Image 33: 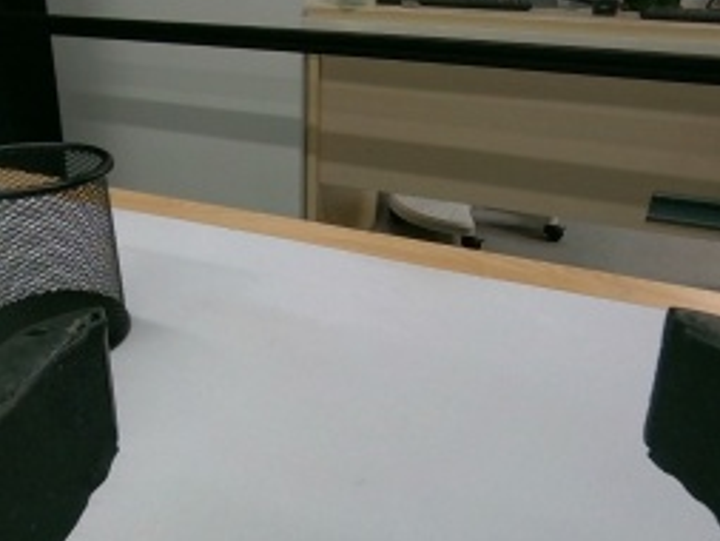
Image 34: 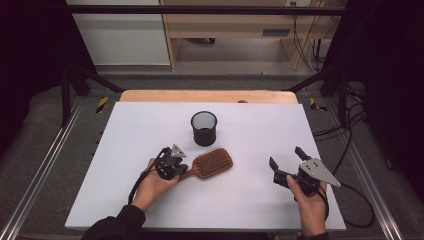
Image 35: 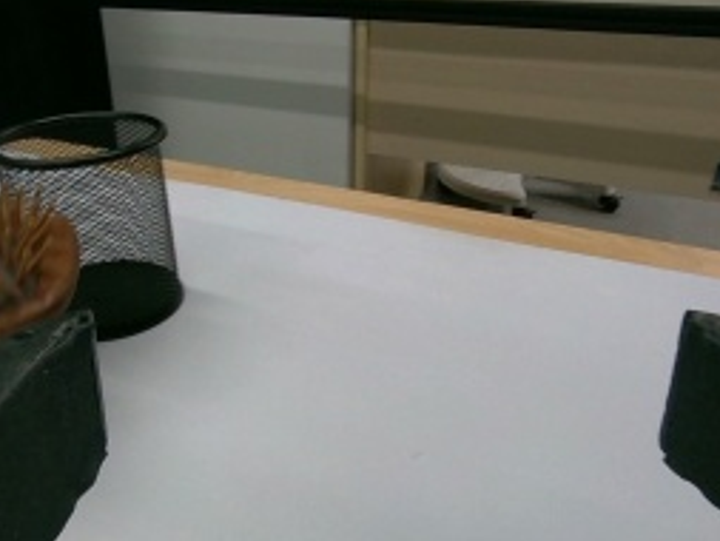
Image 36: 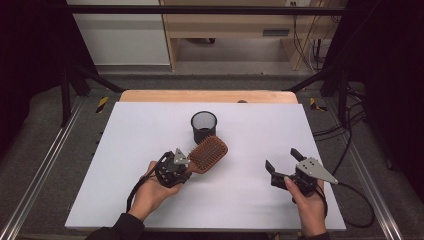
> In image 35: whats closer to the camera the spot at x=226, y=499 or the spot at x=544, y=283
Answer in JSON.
{"answer": "spot at x=226, y=499"}
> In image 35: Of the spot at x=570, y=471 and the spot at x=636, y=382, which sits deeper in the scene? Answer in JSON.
{"answer": "spot at x=636, y=382"}
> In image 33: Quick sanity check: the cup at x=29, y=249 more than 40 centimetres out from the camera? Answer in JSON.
{"answer": false}
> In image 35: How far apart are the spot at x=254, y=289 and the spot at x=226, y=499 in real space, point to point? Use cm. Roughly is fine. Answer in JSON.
{"answer_cm": 16}
